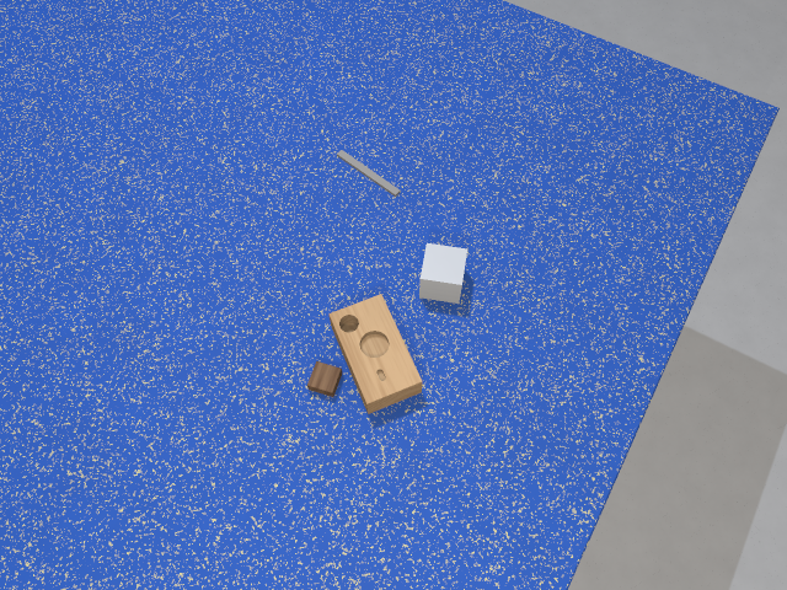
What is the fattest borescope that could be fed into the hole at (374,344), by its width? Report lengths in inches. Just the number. 1.3
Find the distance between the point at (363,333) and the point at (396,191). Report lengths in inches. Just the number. 8.8
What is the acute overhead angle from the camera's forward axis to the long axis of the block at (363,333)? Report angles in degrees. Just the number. 22
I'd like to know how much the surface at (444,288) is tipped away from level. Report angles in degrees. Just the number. 89
